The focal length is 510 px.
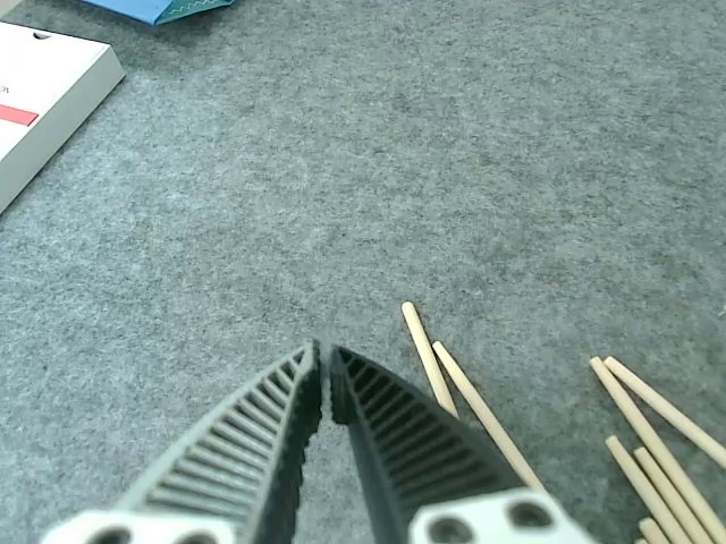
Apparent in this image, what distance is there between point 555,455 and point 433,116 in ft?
0.626

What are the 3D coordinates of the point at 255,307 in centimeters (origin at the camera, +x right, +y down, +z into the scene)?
(-4.9, 1.6, 23.9)

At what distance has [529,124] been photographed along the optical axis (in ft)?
0.943

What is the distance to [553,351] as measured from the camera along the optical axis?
8.56 inches

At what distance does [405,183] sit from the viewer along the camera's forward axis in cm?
27.1

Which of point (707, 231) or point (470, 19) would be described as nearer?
point (707, 231)

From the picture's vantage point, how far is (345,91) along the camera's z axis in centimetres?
31.3

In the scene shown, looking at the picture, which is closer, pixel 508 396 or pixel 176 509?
pixel 176 509

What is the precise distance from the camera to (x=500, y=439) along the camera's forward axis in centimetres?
19.8

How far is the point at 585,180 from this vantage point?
0.264 meters

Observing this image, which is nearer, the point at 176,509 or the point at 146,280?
the point at 176,509

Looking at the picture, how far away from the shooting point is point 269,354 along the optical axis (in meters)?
0.226

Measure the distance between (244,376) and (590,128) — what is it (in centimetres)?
22.4

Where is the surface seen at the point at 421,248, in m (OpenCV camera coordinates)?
(0.029, -0.012, 0.249)

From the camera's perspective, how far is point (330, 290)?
0.240 meters

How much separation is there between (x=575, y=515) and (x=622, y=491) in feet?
0.065

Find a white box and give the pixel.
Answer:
(45, 91)

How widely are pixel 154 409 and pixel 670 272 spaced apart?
0.236 metres
